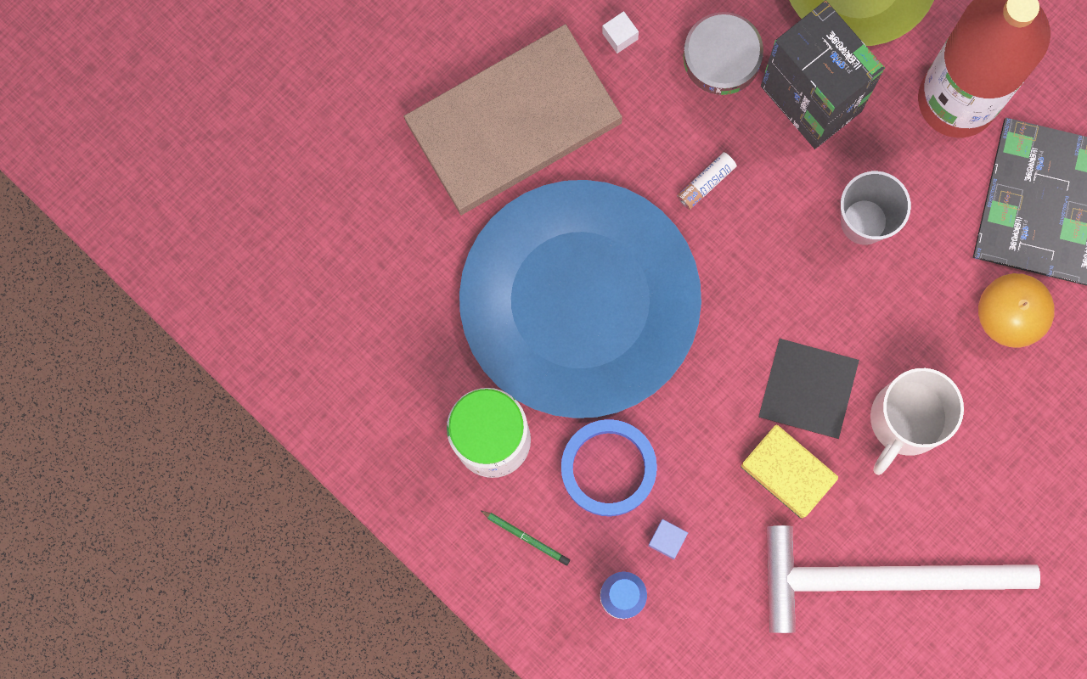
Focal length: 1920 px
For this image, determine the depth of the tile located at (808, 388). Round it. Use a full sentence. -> The distance from the camera to the tile located at (808, 388) comes out to 2.0m.
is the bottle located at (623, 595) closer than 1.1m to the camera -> No.
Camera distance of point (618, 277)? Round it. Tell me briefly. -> In this image, the depth of point (618, 277) is roughly 2.1m.
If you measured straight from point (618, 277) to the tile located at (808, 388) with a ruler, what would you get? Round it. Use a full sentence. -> A string stretched from point (618, 277) to the tile located at (808, 388) would measure 0.2m.
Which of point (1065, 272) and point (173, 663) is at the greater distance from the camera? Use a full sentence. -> Between point (1065, 272) and point (173, 663), the more distant from the lens is point (173, 663).
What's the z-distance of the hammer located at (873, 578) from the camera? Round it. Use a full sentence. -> The distance from the camera to the hammer located at (873, 578) is 2.0m.
